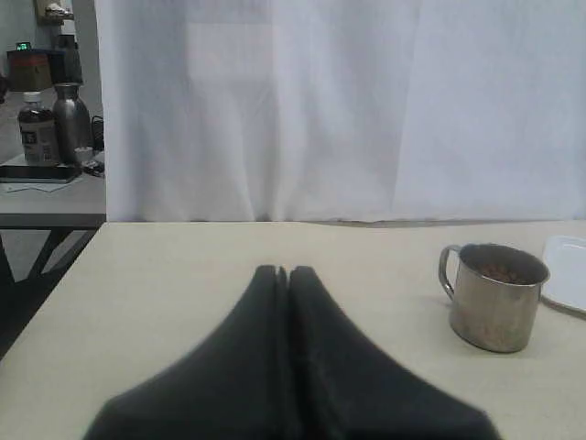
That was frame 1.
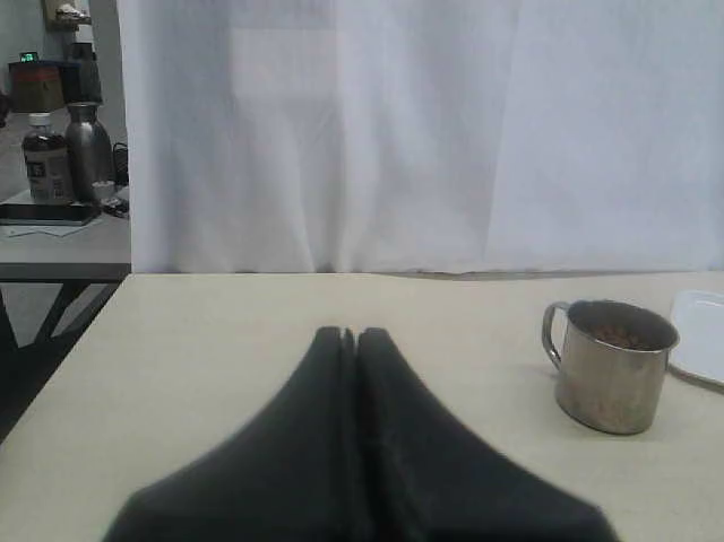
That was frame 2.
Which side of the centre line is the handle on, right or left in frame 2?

right

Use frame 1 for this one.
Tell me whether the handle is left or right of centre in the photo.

right

